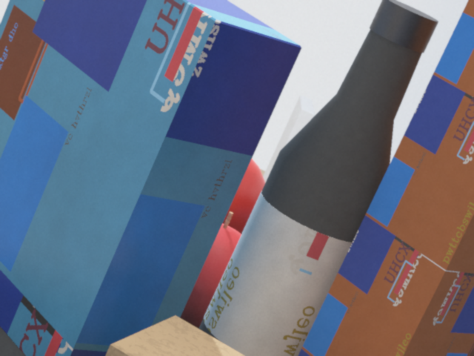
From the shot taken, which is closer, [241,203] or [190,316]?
[190,316]

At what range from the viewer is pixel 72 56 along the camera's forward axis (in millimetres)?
687

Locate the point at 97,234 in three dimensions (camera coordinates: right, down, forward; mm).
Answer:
(-67, 27, 650)

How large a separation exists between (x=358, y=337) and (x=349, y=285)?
1.04 inches

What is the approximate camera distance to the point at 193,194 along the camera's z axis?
0.651m

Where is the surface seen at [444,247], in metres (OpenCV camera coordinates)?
(0.098, 0.033, 0.639)

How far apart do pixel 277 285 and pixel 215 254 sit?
108mm

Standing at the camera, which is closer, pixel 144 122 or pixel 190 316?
pixel 144 122

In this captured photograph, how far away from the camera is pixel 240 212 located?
37.03 inches

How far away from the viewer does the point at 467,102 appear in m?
0.640

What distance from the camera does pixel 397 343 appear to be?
65.1cm

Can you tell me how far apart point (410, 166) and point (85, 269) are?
16.5cm

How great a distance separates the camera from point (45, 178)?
688 mm

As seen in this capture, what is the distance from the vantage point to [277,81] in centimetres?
65.0

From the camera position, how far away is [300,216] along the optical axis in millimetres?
672

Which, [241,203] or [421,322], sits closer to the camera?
[421,322]

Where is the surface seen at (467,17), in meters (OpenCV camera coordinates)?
(0.109, -0.076, 0.645)

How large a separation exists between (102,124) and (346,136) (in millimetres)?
120

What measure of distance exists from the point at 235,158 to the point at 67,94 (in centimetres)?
9.5

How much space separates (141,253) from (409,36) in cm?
16.7

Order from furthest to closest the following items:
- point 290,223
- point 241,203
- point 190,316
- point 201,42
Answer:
point 241,203
point 190,316
point 290,223
point 201,42

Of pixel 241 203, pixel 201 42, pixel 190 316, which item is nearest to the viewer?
pixel 201 42

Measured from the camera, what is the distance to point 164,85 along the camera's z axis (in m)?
0.630
